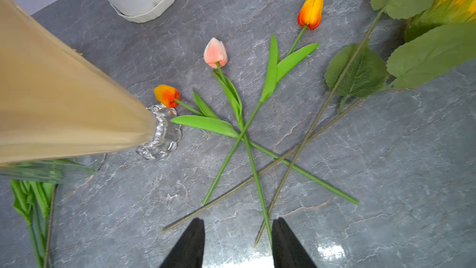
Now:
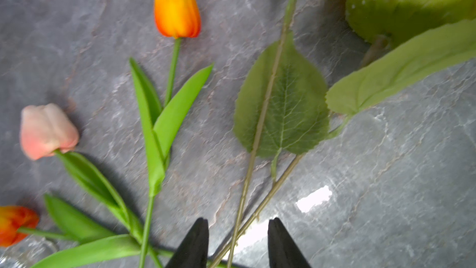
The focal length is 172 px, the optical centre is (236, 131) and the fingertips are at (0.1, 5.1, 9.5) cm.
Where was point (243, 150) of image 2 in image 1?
[322, 94]
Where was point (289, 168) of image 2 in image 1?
[352, 105]
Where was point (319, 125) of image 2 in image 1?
[378, 83]
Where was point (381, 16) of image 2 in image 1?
[424, 31]
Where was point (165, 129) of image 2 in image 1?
[283, 67]
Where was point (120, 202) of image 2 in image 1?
[240, 101]
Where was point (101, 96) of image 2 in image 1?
[245, 47]
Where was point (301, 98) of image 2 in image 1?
[369, 69]
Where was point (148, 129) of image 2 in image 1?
[274, 64]
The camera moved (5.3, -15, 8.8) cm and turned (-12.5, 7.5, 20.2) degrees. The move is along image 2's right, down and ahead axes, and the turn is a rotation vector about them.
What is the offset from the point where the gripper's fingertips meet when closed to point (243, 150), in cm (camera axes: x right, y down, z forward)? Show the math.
Match in image 1: (322, 94)
Lens distortion: small
Without the rotation = (322, 94) rotated by (12.5, -7.5, -20.2) degrees = (277, 30)
Parallax in y = 30 − 150 = -120 px
Pixels from centre = 30 − 131 = -101 px
Depth = (focal length × move down − pixels from centre × move ahead) ÷ parallax = (172 × (-15) − (-101) × 8.8) ÷ (-120) = (-2580 − (-888.8)) ÷ (-120) = -1691.2 ÷ (-120) = 14.1 cm
Right of the camera ≈ 0.6 cm
Down from the camera ≈ 1.4 cm
Offset = (right, down, depth) − fingertips = (0.6, 1.4, 14.1) − (0.1, 5.1, 9.5) = (0.5, -3.7, 4.6) cm
Between the fingers? no
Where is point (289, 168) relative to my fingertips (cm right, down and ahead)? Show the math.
Match in image 1: (352, 105)
Lens distortion: small
Without the rotation = (352, 105) rotated by (12.5, -7.5, -20.2) degrees = (308, 33)
Parallax in y = 33 − 168 = -135 px
Pixels from centre = 33 − 131 = -98 px
Depth = (focal length × move down − pixels from centre × move ahead) ÷ parallax = (172 × (-15) − (-98) × 8.8) ÷ (-135) = (-2580 − (-862.4)) ÷ (-135) = -1717.6 ÷ (-135) = 12.7 cm
Right of the camera = (x − centre x) × depth ÷ focal length = (289 − 236) × 12.7 ÷ 172 = 3.9 cm
Down from the camera = (y − centre y) × depth ÷ focal length = (168 − 131) × 12.7 ÷ 172 = 2.7 cm
Offset = (right, down, depth) − fingertips = (3.9, 2.7, 12.7) − (0.1, 5.1, 9.5) = (3.8, -2.4, 3.2) cm
Between the fingers? no
